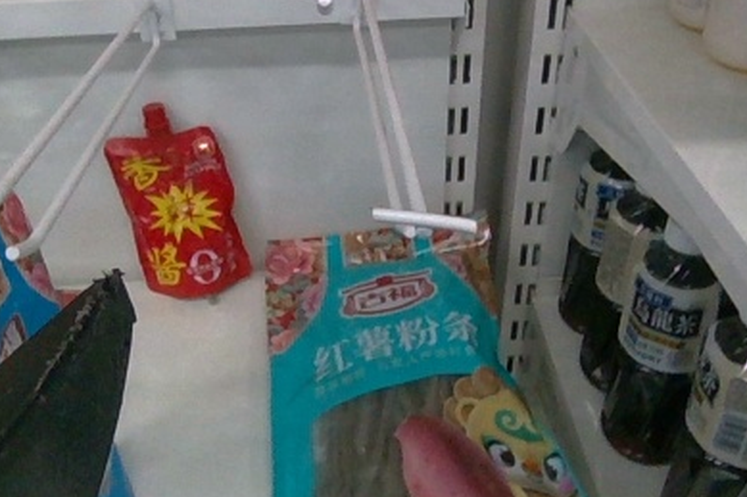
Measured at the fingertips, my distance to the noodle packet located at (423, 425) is 42.2cm.
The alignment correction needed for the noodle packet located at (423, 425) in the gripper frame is 2.2cm to the right and 33.6cm down.
